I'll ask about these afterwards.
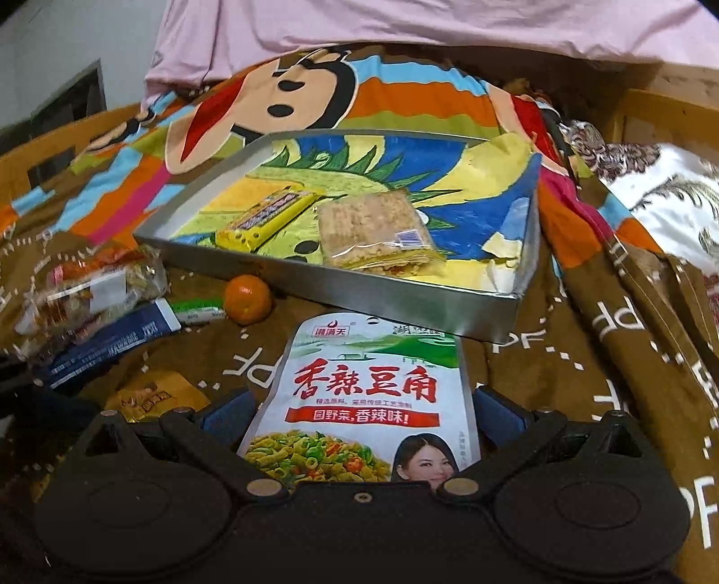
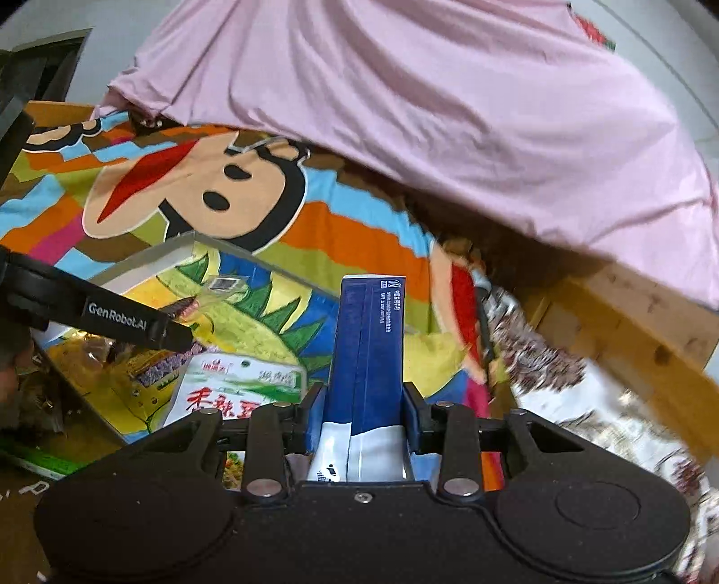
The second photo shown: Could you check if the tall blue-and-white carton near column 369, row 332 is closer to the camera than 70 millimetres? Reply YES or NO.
NO
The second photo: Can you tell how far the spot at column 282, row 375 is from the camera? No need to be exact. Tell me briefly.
Looks like 259 millimetres.
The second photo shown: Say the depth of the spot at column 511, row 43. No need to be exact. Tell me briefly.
The spot at column 511, row 43 sits about 454 millimetres away.
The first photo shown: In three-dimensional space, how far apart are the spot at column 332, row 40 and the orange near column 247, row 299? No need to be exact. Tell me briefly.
They're about 599 millimetres apart.
